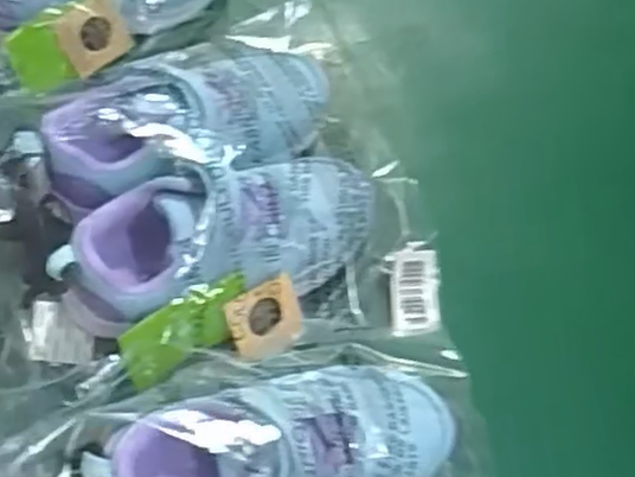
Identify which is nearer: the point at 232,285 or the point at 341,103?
the point at 232,285

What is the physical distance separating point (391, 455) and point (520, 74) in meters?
0.300

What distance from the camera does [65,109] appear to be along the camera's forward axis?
1.473 ft

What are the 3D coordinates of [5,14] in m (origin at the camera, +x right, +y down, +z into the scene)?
(-0.196, -0.141, 0.497)

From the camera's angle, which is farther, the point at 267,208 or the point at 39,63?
the point at 39,63

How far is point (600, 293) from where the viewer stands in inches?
23.17

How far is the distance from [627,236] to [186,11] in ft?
1.054

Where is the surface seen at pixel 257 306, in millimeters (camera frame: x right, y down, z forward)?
(-35, 39, 473)

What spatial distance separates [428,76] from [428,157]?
6.2cm

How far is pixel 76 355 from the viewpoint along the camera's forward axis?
469 mm

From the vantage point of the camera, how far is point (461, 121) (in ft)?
1.916

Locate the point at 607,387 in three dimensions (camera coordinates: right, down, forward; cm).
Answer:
(18.7, 9.9, 60.0)

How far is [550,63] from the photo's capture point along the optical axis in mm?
610

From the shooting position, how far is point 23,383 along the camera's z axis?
1.332 feet

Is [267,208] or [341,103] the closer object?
[267,208]

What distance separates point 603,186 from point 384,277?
0.549ft

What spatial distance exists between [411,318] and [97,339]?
0.187 metres

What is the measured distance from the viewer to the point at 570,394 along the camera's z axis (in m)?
0.604

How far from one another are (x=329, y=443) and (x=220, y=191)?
137 millimetres

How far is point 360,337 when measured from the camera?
1.580 ft

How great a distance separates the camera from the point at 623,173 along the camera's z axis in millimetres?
585
